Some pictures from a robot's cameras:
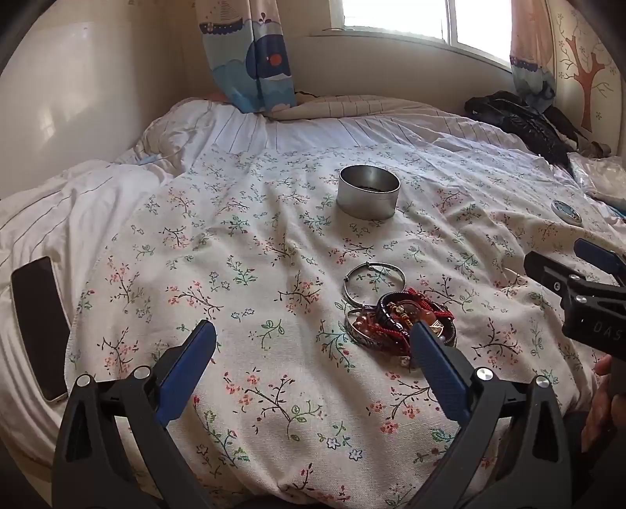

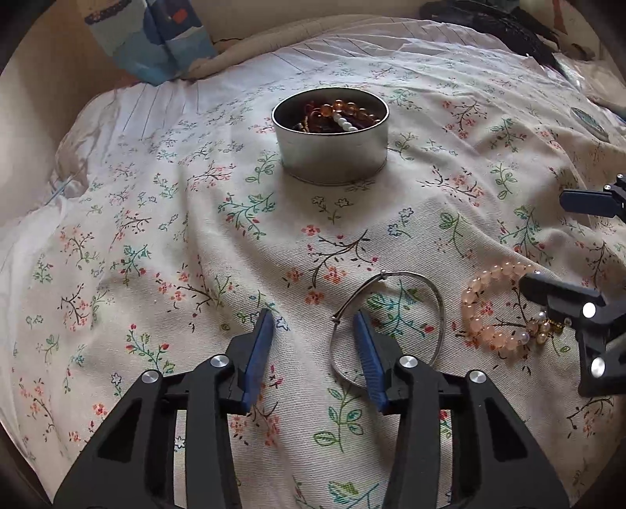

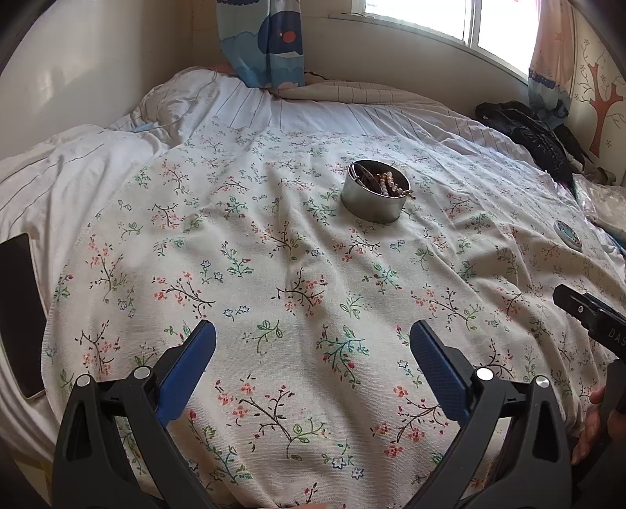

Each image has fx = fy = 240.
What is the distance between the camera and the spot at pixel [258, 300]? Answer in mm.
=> roughly 227 mm
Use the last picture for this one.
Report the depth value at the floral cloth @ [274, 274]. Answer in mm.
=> roughly 255 mm
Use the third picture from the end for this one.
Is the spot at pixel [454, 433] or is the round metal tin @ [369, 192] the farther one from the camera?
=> the round metal tin @ [369, 192]
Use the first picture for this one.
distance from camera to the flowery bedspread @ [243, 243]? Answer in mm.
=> roughly 321 mm
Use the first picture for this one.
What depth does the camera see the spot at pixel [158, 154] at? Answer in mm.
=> roughly 575 mm
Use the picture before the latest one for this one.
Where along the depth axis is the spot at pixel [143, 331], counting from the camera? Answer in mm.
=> roughly 143 mm
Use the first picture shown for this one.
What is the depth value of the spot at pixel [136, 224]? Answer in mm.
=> roughly 278 mm
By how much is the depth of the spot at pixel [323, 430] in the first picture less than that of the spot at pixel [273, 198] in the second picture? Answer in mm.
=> 51 mm
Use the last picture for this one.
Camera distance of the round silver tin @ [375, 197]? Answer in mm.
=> roughly 312 mm
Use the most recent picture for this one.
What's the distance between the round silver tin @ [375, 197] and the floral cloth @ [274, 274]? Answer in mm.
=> roughly 170 mm
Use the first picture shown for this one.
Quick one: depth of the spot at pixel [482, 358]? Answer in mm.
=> roughly 165 mm
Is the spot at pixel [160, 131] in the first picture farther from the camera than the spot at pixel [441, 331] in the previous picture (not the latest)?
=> yes
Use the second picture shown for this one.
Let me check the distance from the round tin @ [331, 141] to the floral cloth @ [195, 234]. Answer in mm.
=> roughly 122 mm
